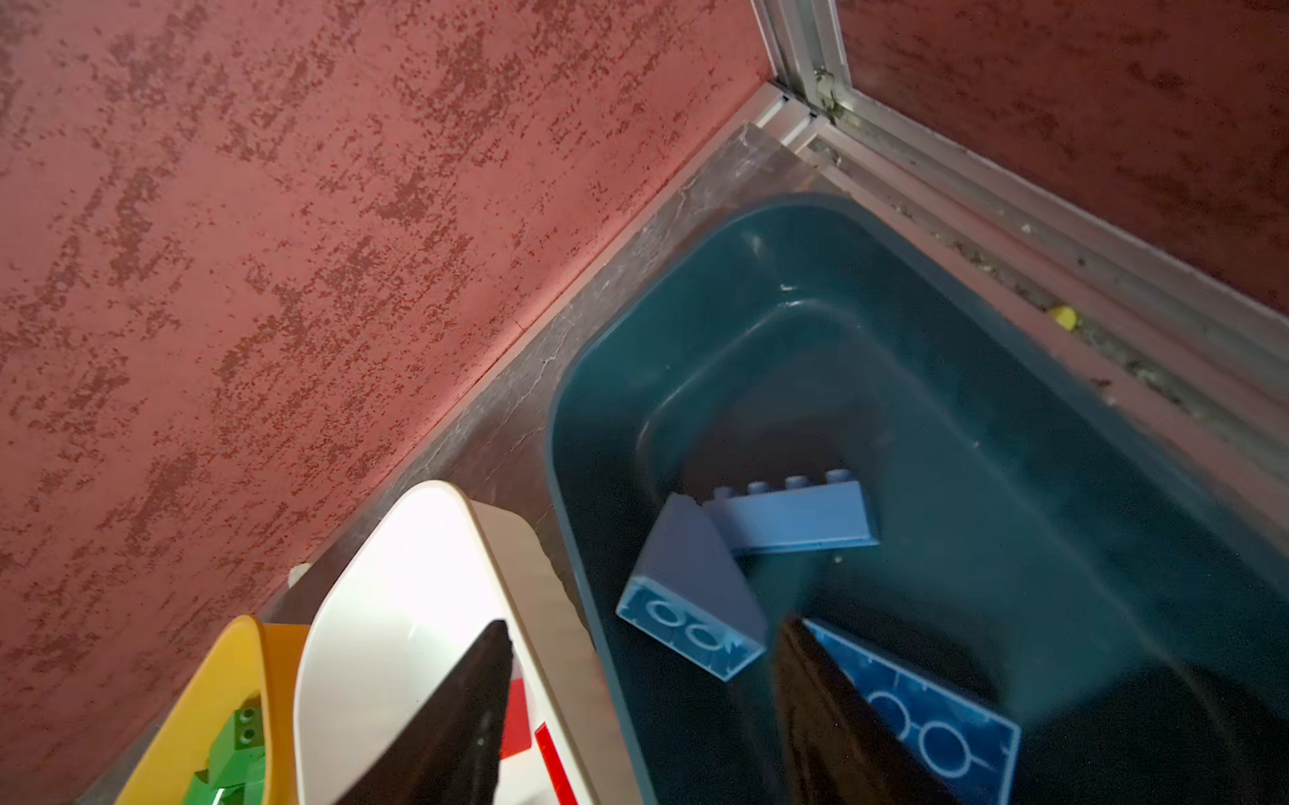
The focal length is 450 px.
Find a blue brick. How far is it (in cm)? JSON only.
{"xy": [687, 599], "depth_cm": 15.8}
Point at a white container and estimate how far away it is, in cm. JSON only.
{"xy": [450, 568], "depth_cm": 29.9}
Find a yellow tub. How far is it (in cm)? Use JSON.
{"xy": [217, 694], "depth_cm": 35.2}
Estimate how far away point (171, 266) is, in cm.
24.7
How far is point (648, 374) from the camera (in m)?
0.239
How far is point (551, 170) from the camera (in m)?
0.304
